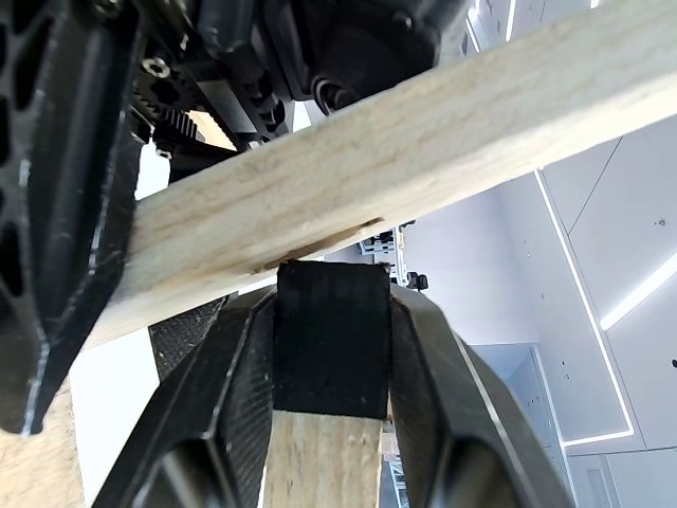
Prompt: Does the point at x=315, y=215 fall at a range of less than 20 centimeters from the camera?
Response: yep

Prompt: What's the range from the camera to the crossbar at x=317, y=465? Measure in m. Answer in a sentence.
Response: The crossbar at x=317, y=465 has a depth from the camera of 0.091 meters.

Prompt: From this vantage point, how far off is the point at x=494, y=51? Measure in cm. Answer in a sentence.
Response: From the lens, the point at x=494, y=51 is about 7.1 centimeters away.

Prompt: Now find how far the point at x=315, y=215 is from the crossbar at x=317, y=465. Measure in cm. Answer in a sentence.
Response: In the real scene, the crossbar at x=317, y=465 and the point at x=315, y=215 are separated by 6.9 centimeters, point to point.

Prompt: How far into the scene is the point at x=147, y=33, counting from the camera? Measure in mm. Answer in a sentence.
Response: Seen from the camera, the point at x=147, y=33 lies at a depth of 82 millimeters.

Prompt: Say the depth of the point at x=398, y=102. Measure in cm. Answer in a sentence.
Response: The distance between the lens and the point at x=398, y=102 is 7.3 centimeters.

